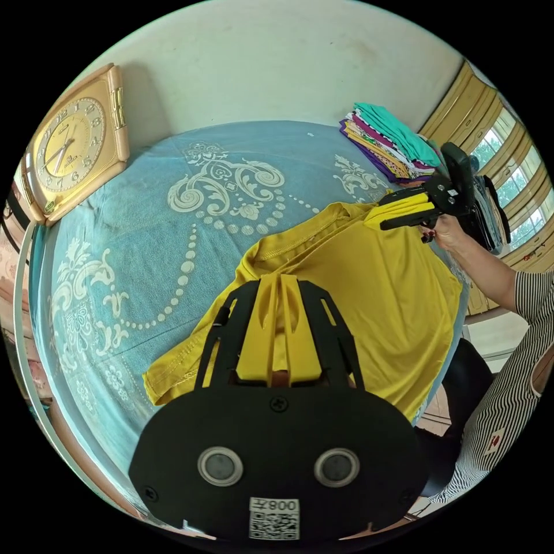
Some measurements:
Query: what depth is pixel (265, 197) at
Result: roughly 0.304 metres
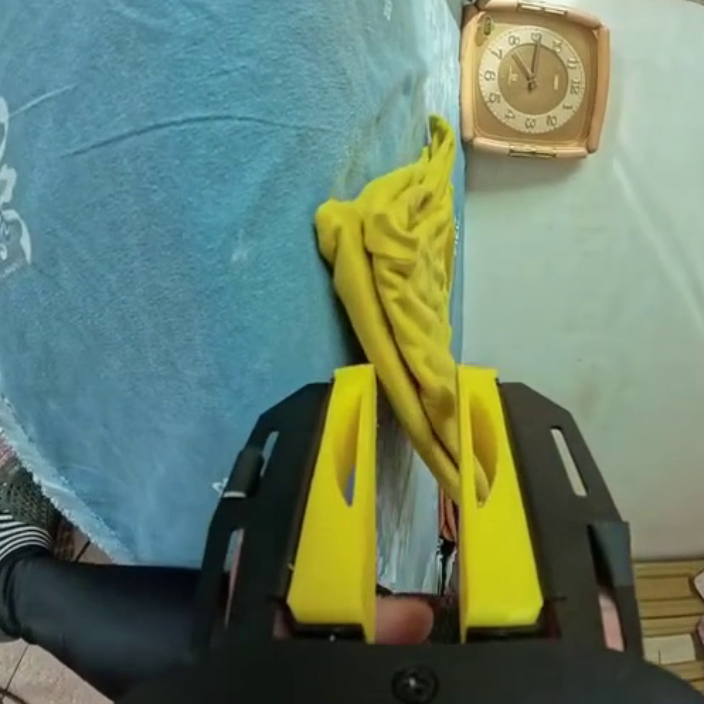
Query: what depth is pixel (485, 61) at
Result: roughly 0.814 metres
